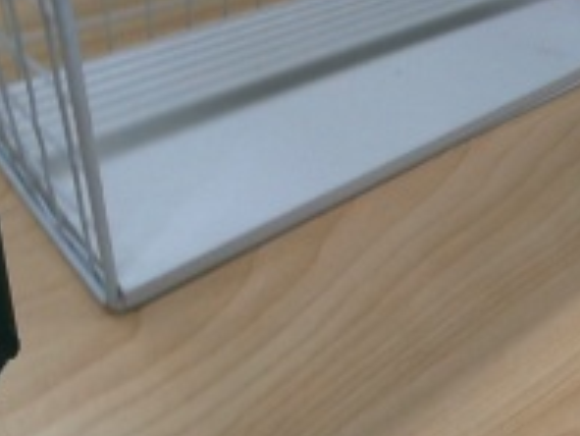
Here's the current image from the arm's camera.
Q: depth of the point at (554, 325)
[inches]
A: 10.0
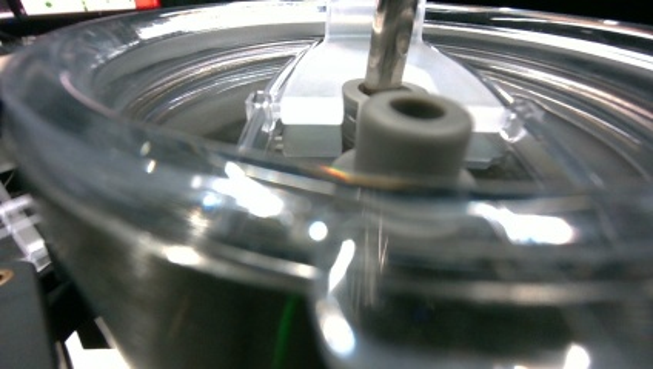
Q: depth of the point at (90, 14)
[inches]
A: 60.9
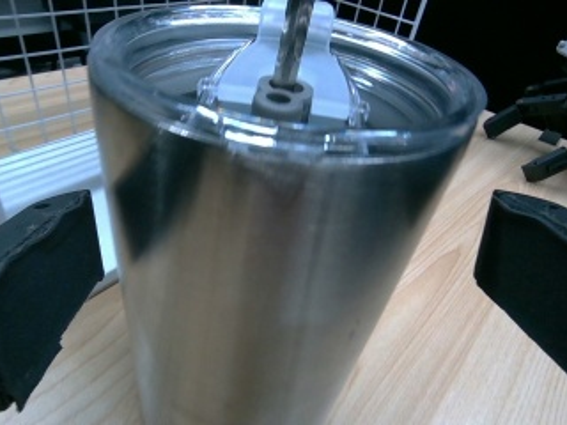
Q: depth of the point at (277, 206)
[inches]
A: 2.6
